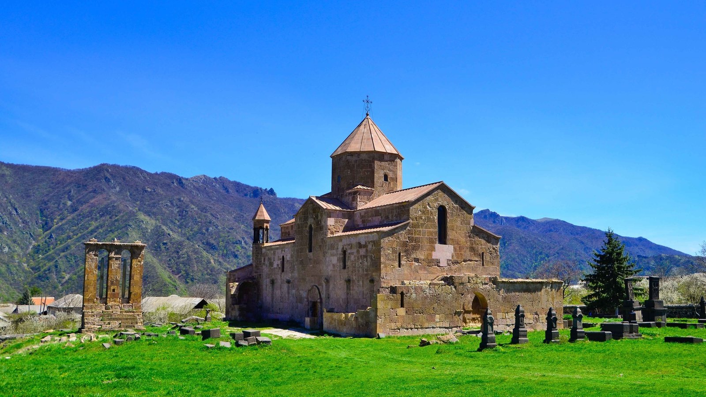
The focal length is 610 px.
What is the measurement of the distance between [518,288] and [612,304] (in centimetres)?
1503

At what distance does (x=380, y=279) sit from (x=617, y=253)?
2226 cm

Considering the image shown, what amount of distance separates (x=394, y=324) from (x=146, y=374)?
10949 mm

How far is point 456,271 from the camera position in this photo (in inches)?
1137

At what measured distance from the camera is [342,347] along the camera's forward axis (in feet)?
72.6

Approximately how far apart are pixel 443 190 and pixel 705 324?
1301 cm

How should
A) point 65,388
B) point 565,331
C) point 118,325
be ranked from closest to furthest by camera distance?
point 65,388 < point 565,331 < point 118,325

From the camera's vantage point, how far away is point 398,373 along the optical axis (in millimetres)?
16062

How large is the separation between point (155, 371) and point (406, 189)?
17.0 metres

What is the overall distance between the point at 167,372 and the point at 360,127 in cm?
2118

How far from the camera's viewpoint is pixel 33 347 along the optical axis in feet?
79.7

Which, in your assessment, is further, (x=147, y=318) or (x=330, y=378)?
(x=147, y=318)

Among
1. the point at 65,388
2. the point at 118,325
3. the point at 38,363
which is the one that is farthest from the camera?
the point at 118,325

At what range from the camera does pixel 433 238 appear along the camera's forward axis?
1119 inches

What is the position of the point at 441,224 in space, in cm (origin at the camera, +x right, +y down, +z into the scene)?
(416, 122, 2906)

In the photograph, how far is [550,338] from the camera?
2066cm

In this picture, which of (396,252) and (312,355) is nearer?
(312,355)

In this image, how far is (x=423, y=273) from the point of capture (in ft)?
91.1

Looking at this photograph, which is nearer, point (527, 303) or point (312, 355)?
point (312, 355)

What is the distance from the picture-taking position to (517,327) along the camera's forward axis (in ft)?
68.4

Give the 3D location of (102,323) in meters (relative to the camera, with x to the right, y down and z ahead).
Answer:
(-12.25, 6.12, 30.06)

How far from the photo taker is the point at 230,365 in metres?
18.0

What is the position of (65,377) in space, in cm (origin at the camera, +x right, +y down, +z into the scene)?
(-783, 487, 1673)
